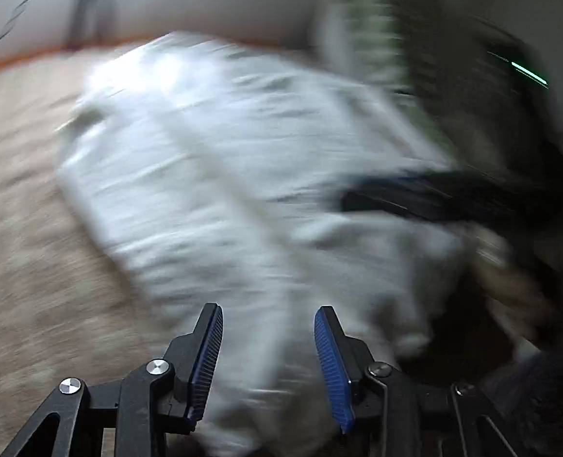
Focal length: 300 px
<question>Can you tell how far point (54, 162) is from the camera?</question>
<answer>Approximately 209 millimetres.</answer>
<question>camera to point (181, 430) distance pls</question>
<answer>Somewhere near 62 millimetres.</answer>
<question>What's the camera's distance to point (83, 62)?</question>
<answer>I'd estimate 331 millimetres.</answer>
<question>Tell me which of point (421, 442) and point (404, 92) sits nearer to the lens.</question>
<answer>The closer one is point (421, 442).</answer>
<question>Which is closer to the camera if you compare point (260, 53) and point (339, 392)?</question>
<answer>I'd say point (339, 392).</answer>
<question>What's the 3D distance point (339, 392) to point (421, 442)?</question>
<answer>Straight line: 31 millimetres.</answer>
